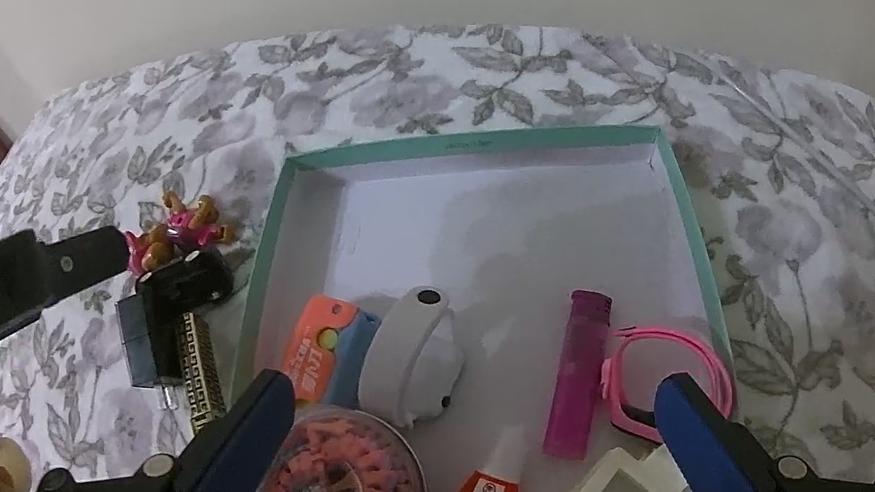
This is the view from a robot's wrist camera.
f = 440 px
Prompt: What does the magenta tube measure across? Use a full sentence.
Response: A gripper closing on the magenta tube needs an opening of about 0.020 meters.

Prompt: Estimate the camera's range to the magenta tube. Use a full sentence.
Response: From where the picture was taken, the magenta tube is about 0.186 meters away.

